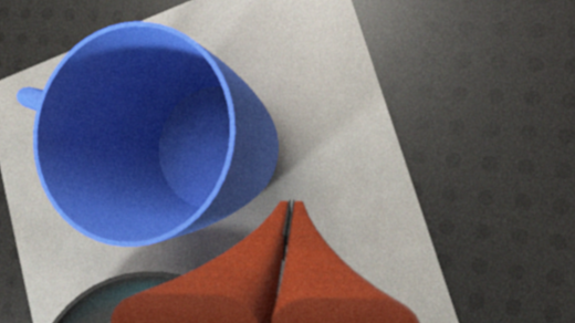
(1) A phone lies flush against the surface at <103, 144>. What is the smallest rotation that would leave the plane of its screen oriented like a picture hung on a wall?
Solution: About 5 deg
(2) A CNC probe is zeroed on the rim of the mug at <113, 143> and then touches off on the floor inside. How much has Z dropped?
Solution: About 8.6 cm
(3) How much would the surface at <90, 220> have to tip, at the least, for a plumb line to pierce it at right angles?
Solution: About 89 deg
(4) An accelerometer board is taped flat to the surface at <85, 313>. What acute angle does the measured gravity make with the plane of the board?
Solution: About 56 deg
